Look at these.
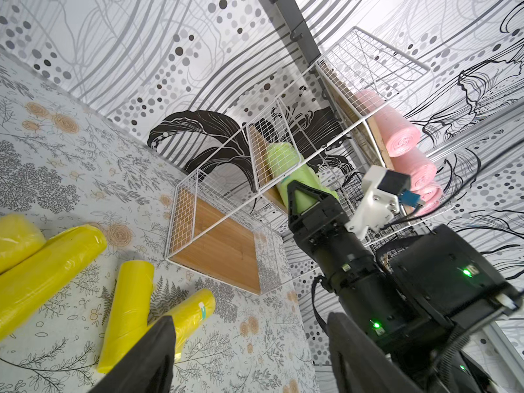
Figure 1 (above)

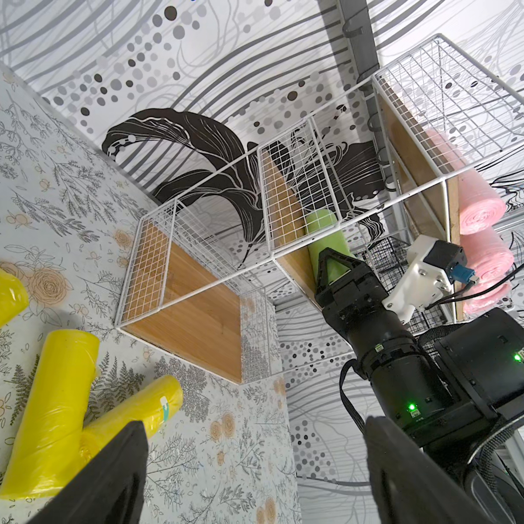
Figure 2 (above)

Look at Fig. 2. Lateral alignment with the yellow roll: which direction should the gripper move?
left
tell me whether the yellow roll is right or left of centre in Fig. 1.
left
